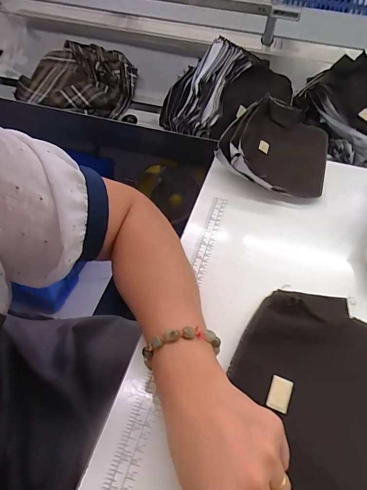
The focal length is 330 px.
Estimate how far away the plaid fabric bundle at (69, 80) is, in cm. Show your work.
Edges: (20, 77), (133, 98)
Physical span ≈ 28.3 cm
Apparent span = √((133 - 20)² + (98 - 77)²) = 115 px
Distance from the camera = focal length × physical span / apparent span = 330 × 28.3 / 115 = 81.2 cm
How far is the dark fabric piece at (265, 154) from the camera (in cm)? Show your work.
Edges: (220, 137), (322, 191)
Physical span ≈ 20.0 cm
Apparent span = √((322 - 220)² + (191 - 137)²) = 115 px
Distance from the camera = focal length × physical span / apparent span = 330 × 20.0 / 115 = 57.4 cm
